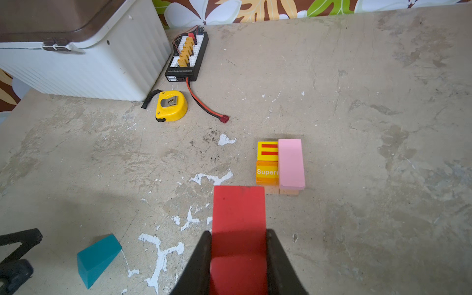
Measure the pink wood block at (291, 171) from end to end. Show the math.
Real size ≈ 6.1 cm
Endpoints: (290, 139), (292, 189)
Size in the image = √((292 - 290)² + (189 - 139)²) = 50 px
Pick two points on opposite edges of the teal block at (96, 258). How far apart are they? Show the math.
Real size ≈ 3.6 cm
Endpoints: (85, 249), (106, 267)
Size in the image = √((106 - 85)² + (267 - 249)²) = 28 px
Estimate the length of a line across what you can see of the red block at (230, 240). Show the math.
Real size ≈ 2.8 cm
Endpoints: (212, 240), (265, 240)
Size in the image = 265 - 212 = 53 px
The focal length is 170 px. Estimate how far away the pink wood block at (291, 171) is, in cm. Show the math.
Depth = focal length × real size / size in the image = 170 × 6.1 / 50 = 20.7 cm
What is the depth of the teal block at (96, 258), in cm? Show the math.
Depth = focal length × real size / size in the image = 170 × 3.6 / 28 = 21.9 cm
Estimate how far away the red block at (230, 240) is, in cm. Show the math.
Depth = focal length × real size / size in the image = 170 × 2.8 / 53 = 9.0 cm
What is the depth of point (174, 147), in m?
0.296
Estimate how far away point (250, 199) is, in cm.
9.4
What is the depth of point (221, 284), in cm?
8.0
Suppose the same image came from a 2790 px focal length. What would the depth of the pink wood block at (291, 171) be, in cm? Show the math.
Depth = focal length × real size / size in the image = 2790 × 6.1 / 50 = 340.4 cm
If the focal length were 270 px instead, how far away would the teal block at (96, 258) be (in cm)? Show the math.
Depth = focal length × real size / size in the image = 270 × 3.6 / 28 = 34.7 cm
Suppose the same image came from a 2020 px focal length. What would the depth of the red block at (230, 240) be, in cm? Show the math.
Depth = focal length × real size / size in the image = 2020 × 2.8 / 53 = 106.7 cm
